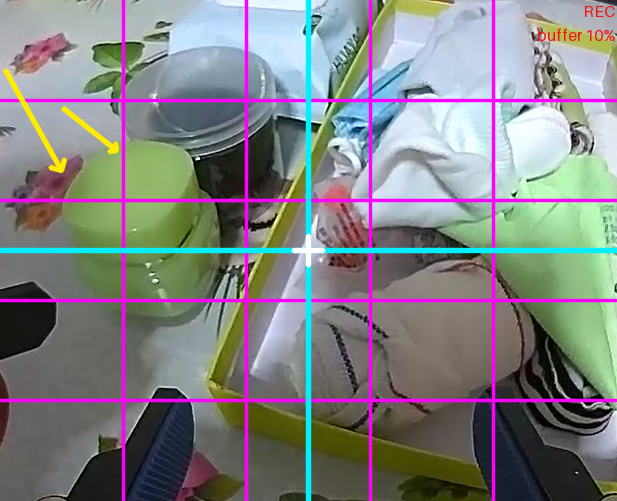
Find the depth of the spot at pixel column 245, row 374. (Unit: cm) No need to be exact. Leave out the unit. 21
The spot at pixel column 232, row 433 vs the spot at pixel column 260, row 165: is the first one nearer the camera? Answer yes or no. Yes
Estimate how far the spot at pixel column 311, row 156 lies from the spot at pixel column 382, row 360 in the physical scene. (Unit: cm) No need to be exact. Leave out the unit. 11
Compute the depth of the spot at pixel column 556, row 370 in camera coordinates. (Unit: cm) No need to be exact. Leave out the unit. 17
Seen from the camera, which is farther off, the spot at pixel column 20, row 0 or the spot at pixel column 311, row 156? spot at pixel column 20, row 0
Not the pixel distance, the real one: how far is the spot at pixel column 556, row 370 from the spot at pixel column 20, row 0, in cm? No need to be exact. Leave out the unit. 56
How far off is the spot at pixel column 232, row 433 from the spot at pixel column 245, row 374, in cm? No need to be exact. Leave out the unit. 2
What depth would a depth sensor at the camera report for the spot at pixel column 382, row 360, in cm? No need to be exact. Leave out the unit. 17
